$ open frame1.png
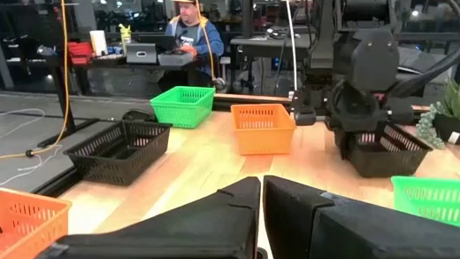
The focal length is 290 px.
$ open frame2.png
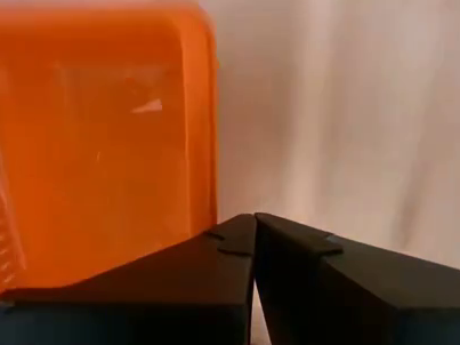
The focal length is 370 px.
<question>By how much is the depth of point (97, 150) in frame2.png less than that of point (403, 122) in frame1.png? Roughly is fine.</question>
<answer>301 mm</answer>
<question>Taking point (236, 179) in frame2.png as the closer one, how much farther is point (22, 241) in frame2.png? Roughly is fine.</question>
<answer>31 mm</answer>
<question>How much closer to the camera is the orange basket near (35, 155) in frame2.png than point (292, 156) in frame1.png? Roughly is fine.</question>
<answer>367 mm</answer>
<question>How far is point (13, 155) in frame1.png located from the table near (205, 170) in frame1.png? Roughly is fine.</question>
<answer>2499 mm</answer>
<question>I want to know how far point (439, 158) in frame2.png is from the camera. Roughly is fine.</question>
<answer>136 mm</answer>
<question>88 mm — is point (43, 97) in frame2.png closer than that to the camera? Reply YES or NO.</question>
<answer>NO</answer>
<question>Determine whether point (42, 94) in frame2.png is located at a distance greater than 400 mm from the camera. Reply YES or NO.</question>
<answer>NO</answer>
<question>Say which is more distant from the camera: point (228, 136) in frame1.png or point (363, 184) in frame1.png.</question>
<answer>Point (228, 136) in frame1.png</answer>
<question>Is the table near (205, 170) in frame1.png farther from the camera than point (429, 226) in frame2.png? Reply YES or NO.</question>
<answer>YES</answer>
